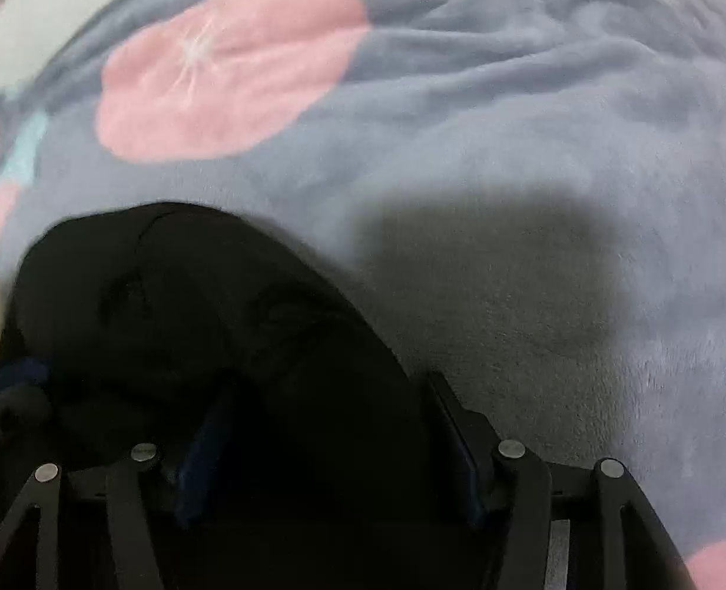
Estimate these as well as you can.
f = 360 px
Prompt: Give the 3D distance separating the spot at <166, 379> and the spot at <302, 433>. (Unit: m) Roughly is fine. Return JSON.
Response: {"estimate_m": 0.06}

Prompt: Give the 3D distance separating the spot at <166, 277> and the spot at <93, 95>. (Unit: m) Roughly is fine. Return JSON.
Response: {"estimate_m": 0.21}

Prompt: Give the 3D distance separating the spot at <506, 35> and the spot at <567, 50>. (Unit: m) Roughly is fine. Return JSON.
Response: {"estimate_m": 0.03}

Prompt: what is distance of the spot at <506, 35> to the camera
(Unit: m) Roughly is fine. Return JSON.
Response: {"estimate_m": 0.12}

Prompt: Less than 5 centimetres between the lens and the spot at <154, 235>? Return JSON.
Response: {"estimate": false}

